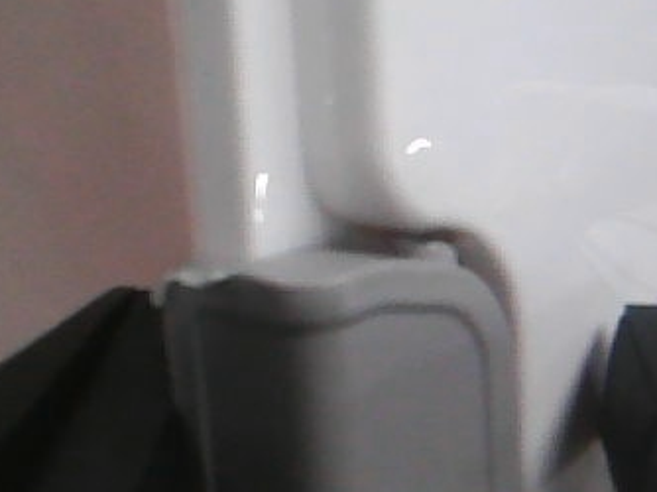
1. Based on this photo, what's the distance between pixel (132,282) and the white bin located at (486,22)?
5.2 centimetres.
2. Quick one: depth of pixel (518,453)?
10.8 centimetres.
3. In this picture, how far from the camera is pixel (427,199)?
9.7 centimetres.
